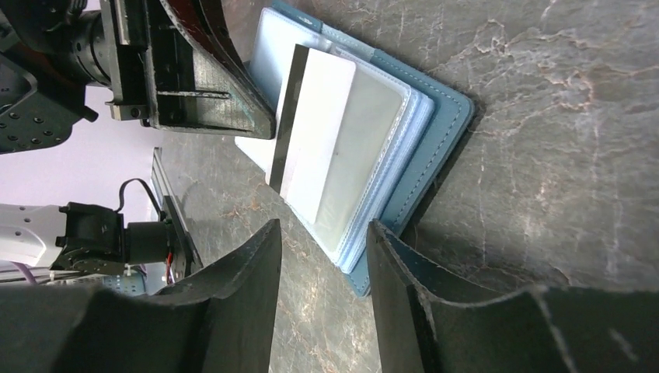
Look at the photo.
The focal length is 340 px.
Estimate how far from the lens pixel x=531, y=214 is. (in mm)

Its depth is about 103 mm.

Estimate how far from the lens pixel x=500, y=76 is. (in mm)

Its depth is about 112 mm.

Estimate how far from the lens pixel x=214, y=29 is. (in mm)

Its depth is about 210 mm.

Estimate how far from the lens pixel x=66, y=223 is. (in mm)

Its depth is about 416 mm.

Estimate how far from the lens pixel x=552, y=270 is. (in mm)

Its depth is about 98 mm.

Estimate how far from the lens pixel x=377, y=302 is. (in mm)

Its depth is about 113 mm.

